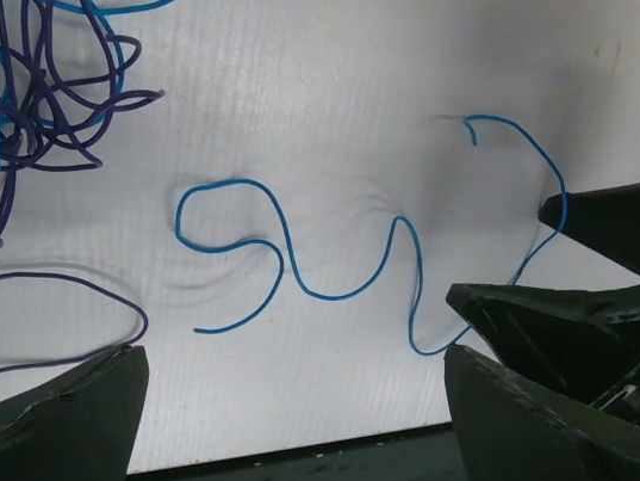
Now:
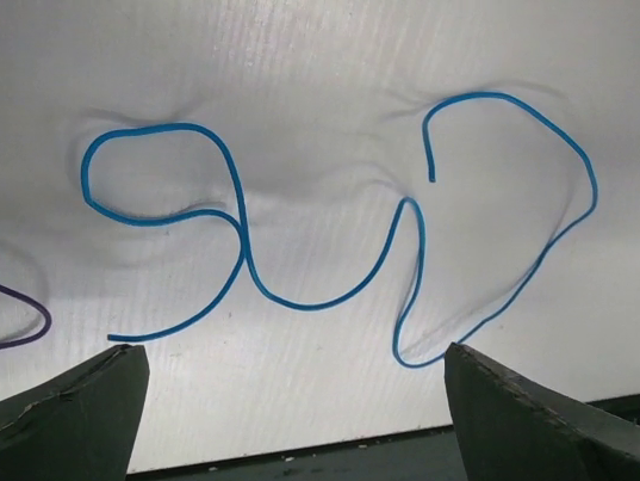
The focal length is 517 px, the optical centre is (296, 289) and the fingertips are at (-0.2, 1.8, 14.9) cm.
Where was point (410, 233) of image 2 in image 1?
[407, 244]
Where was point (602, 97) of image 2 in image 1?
[547, 128]
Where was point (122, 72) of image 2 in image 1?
[201, 148]
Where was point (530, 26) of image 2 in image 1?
[475, 91]
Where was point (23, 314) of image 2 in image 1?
[129, 322]
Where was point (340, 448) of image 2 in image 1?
[362, 444]
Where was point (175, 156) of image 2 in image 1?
[234, 204]
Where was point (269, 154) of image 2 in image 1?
[297, 197]
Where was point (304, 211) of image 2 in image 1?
[323, 236]
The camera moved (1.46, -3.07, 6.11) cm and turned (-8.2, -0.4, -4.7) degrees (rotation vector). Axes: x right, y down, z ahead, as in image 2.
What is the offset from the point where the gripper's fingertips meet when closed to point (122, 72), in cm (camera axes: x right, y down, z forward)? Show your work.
In image 1: (201, 148)
Lens distortion: small
With the camera's turn undone = (201, 148) rotated by (8.2, 0.4, 4.7) degrees = (215, 57)
Parallax in x = 215 - 122 = 93 px
Pixels from centre = 215 - 296 = -81 px
Depth = (focal length * move right - pixels from centre * move ahead) / parallax = (517 * 1.46 - (-81) * 6.11) / 93 = (754.82 - (-494.91)) / 93 = 1249.73 / 93 = 13.4 cm
Right of the camera = (x - centre x) * depth / focal length = (122 - 296) * 13.4 / 517 = -4.5 cm
Down from the camera = (y - centre y) * depth / focal length = (72 - 289) * 13.4 / 517 = -5.6 cm
Offset = (right, down, depth) - fingertips = (-4.5, -5.6, 13.4) - (-0.2, 1.8, 14.9) = (-4.3, -7.4, -1.5) cm
Between the fingers? no
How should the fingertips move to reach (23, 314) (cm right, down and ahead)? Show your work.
In image 1: (129, 322)
Lens distortion: small
With the camera's turn undone = (129, 322) rotated by (8.2, 0.4, 4.7) degrees = (133, 234)
Parallax in x = 133 - 23 = 110 px
Pixels from centre = 133 - 296 = -163 px
Depth = (focal length * move right - pixels from centre * move ahead) / parallax = (517 * 1.46 - (-163) * 6.11) / 110 = (754.82 - (-995.93)) / 110 = 1750.75 / 110 = 15.9 cm
Right of the camera = (x - centre x) * depth / focal length = (23 - 296) * 15.9 / 517 = -8.4 cm
Down from the camera = (y - centre y) * depth / focal length = (314 - 289) * 15.9 / 517 = 0.8 cm
Offset = (right, down, depth) - fingertips = (-8.4, 0.8, 15.9) - (-0.2, 1.8, 14.9) = (-8.2, -1.0, 1.0) cm
Between the fingers? no
